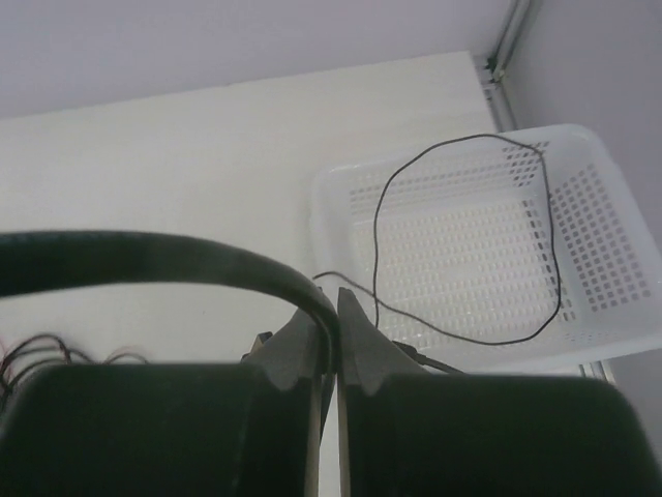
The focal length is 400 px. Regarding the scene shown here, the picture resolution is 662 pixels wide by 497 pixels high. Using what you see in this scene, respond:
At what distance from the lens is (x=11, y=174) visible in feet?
2.09

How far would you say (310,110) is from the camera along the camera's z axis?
64.8 centimetres

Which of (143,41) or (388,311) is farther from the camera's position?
(143,41)

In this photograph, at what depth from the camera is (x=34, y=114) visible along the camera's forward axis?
0.68 metres

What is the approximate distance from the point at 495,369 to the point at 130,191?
0.56 metres

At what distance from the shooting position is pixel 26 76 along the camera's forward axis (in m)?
0.61

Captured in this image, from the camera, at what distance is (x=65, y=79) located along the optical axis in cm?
62.4

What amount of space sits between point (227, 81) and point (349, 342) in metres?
0.68

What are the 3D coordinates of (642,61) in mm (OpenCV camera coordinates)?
(324, -201, 418)

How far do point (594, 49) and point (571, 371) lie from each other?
1.282 feet

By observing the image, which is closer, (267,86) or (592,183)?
(592,183)

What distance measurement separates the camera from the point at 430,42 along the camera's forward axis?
0.65 meters

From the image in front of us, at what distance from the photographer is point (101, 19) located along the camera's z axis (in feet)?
1.78

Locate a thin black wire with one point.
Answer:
[378, 228]

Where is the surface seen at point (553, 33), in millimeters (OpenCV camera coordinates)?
(309, -307, 557)

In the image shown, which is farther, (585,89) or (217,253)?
(585,89)

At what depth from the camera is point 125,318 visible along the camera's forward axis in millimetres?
537

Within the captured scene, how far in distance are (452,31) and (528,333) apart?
478 millimetres
